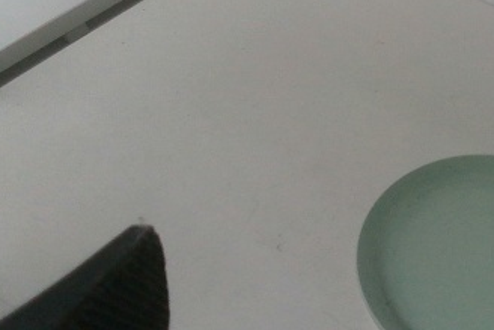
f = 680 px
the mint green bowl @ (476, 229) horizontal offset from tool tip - right 3.9 inches
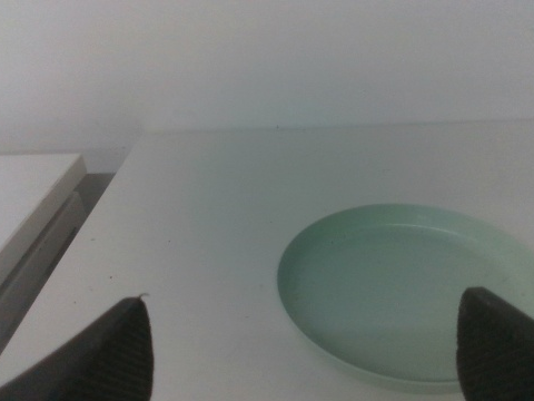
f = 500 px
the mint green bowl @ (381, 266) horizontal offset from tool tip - right 2.7 inches
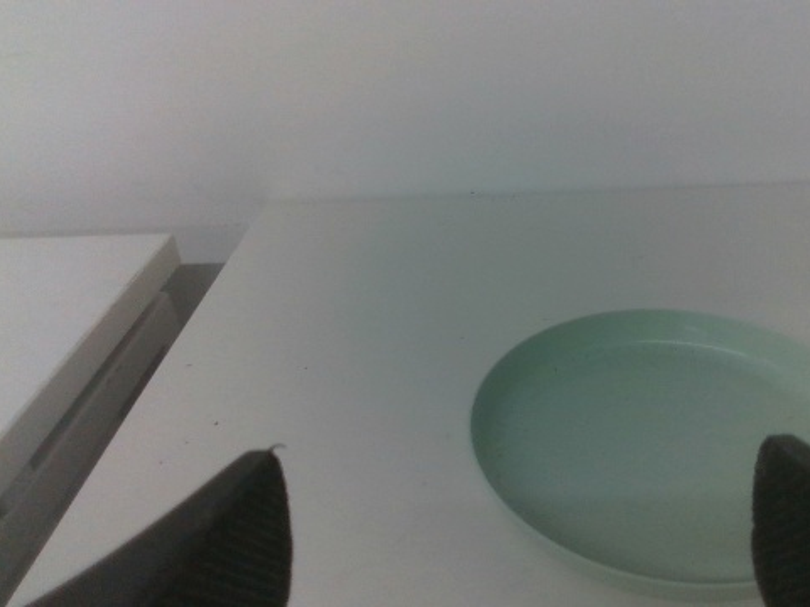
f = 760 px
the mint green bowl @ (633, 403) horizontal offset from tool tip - right 2.7 inches
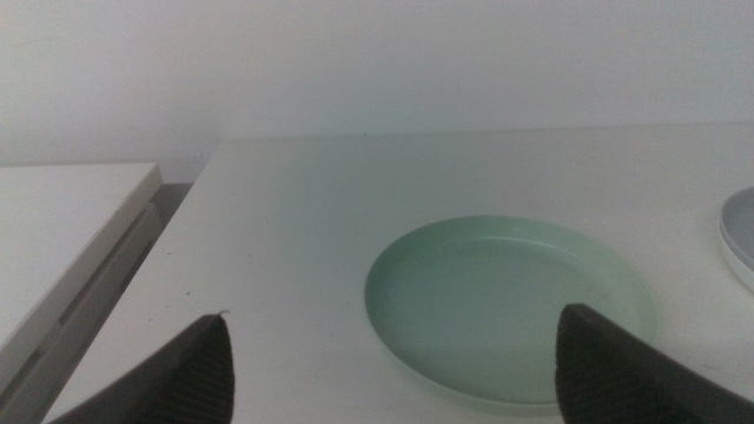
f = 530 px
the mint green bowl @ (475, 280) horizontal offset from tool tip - right 2.7 inches
